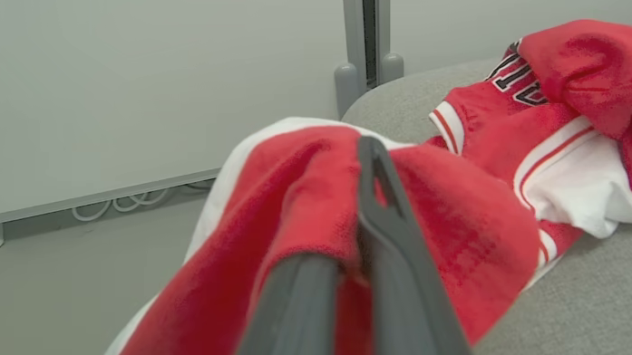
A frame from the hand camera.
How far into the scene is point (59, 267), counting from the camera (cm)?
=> 79.3 cm.
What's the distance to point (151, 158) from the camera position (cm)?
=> The camera is 77.1 cm from point (151, 158).
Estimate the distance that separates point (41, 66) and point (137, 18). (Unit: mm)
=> It's about 154 mm.
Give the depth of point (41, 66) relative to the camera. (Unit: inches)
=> That's 25.1 in.
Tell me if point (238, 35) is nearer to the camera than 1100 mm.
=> yes
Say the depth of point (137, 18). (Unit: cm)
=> Maybe 61.3 cm.
